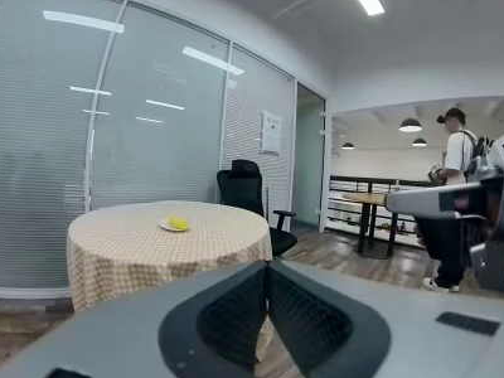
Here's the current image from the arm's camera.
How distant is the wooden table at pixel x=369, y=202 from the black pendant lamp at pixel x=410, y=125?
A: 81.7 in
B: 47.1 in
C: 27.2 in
A
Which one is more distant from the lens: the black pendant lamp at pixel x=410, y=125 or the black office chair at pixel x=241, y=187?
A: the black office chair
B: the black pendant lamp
B
